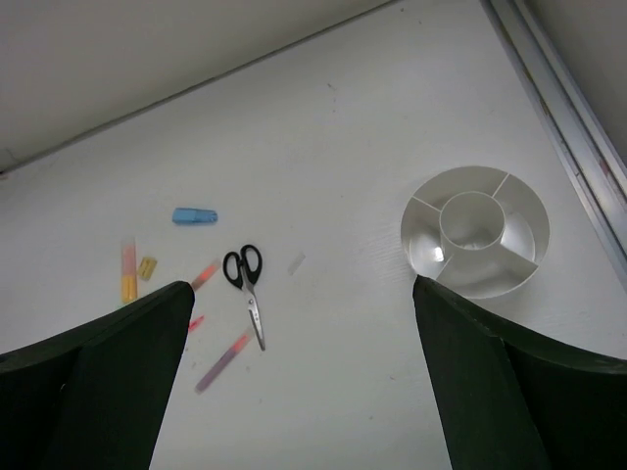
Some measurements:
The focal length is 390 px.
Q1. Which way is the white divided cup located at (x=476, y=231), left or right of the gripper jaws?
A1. right

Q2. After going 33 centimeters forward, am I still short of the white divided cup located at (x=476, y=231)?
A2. nope

